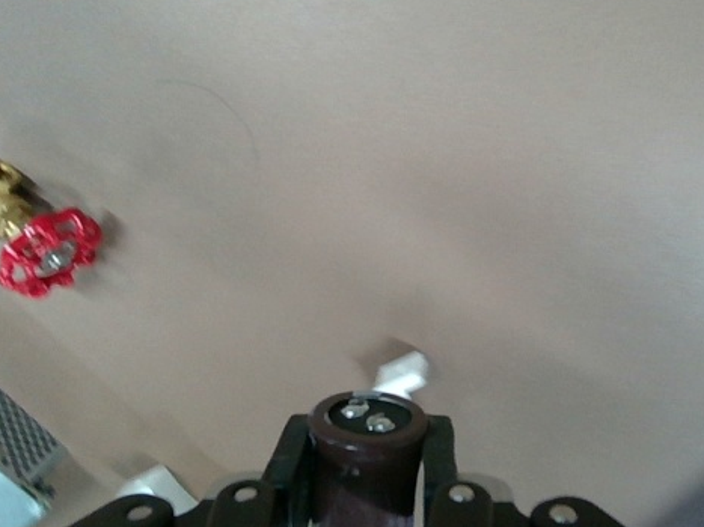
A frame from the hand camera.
Is the red valve handle at (59, 241) narrower than a width of 0.038 metres? Yes or no? No
The red valve handle at (59, 241) is the destination. Which way should the dark maroon capacitor at (367, 434) be pushed: left or right? Left
With respect to the red valve handle at (59, 241), where is the dark maroon capacitor at (367, 434) in depth from the camera: closer or farther? Closer
Direction in the image for moving the dark maroon capacitor at (367, 434) to the red valve handle at (59, 241)? Answer up or down. Up
